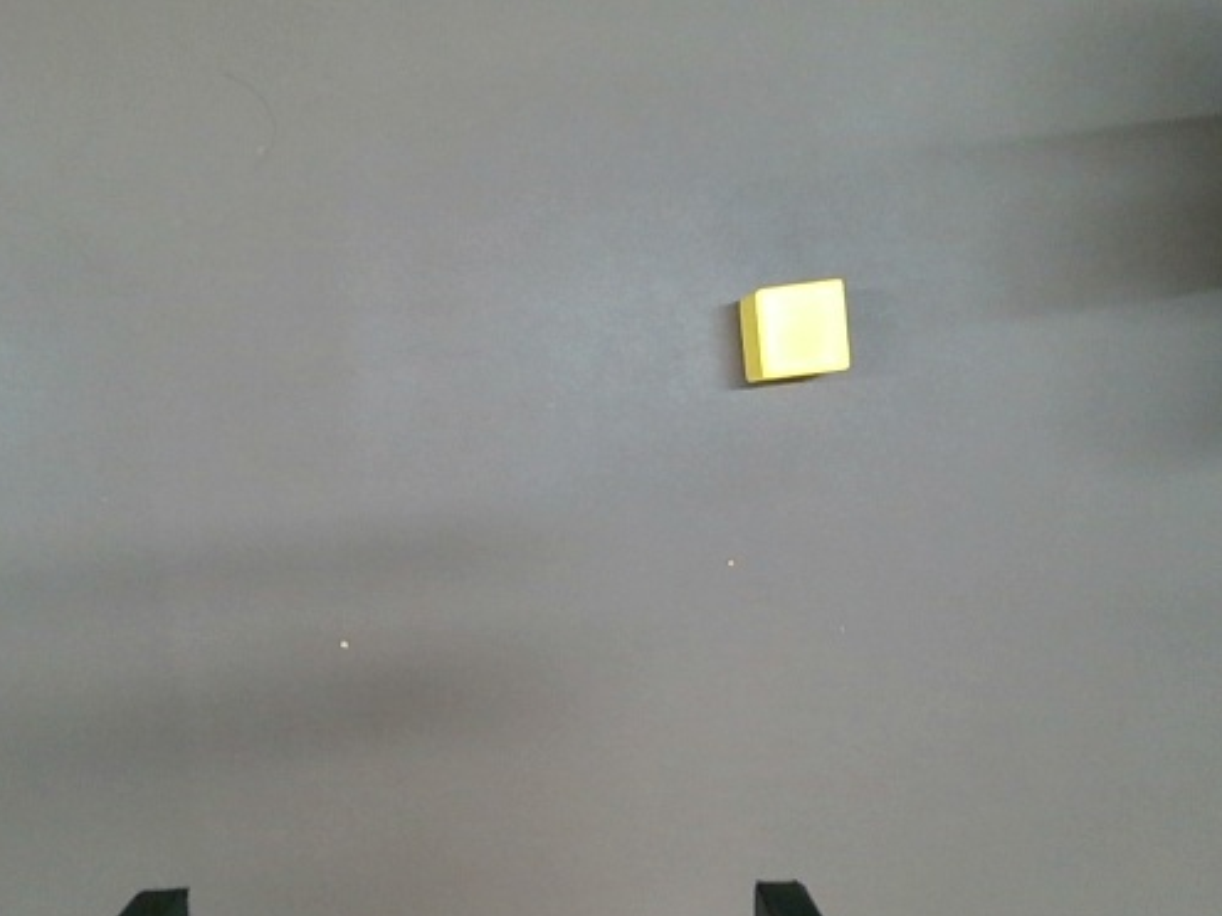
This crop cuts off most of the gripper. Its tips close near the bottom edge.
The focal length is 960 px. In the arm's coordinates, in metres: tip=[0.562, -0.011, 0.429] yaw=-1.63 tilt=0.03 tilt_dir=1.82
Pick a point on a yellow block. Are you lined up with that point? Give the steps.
Yellow block: pixel (796, 322)
Spot straight below the gripper: (534, 562)
Gap right in the picture ≈ 0.147 m
Gap up in the picture ≈ 0.139 m
Picture right, in the arm's axes = (cos(yaw), sin(yaw)) = (cos(-1.63), sin(-1.63)) = (-0.059, -0.998)
Picture up, in the arm's axes = (-sin(yaw), cos(yaw)) = (0.998, -0.059)
Move = gap right * picture right + gap up * picture up = 0.147 * (-0.059, -0.998) + 0.139 * (0.998, -0.059) = (0.130, -0.155) m
Goal = tip + move = (0.562, -0.011) + (0.130, -0.155) = (0.692, -0.166) m
Length of the move = sqrt(0.130^2 + (-0.155)^2) = 0.202 m
Lined up (within 0.02 m)? 0.202 >= 0.02, so no
